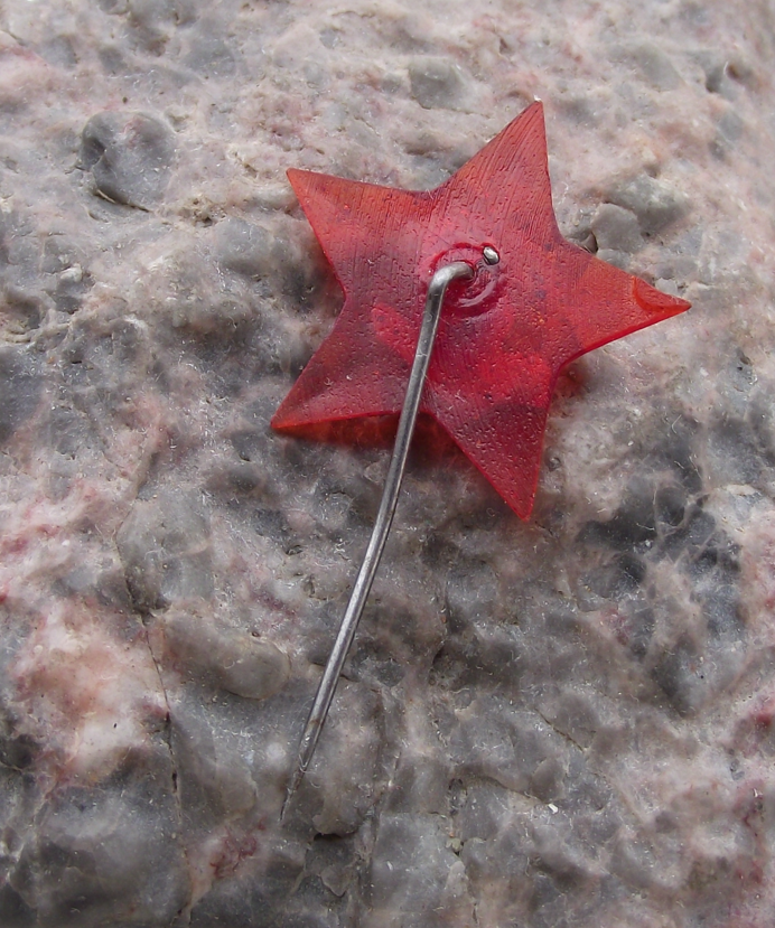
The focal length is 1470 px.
The distance from the red star pin badge near (468, 316) to the metal pin needle near (383, 521) is 0.013 meters.
Side to side, the width of the red star pin badge near (468, 316) is about 0.022 meters.
The actual length of the red star pin badge near (468, 316) is close to 0.042 meters.
Based on the photo, the length of the metal pin needle is estimated at 0.031 meters.
The z-distance from the camera to the red star pin badge near (468, 316) is 0.082 meters.
